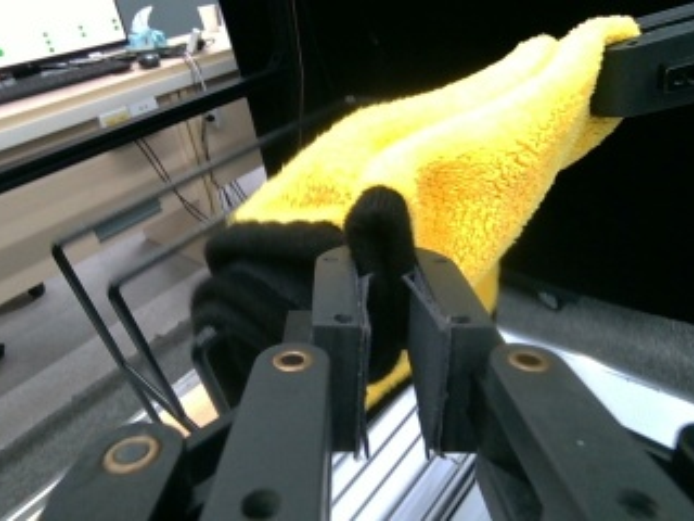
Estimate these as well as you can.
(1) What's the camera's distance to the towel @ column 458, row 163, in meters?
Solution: 0.146 meters.
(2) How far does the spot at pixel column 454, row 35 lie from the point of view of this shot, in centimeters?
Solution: 107.6 centimeters.
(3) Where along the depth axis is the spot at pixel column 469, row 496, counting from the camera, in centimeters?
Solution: 34.5 centimeters.
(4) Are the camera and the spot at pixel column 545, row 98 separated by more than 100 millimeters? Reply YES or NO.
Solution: YES.
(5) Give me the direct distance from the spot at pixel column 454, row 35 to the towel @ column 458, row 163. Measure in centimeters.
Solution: 106.9 centimeters.
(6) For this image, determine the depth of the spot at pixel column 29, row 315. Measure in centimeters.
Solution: 164.4 centimeters.
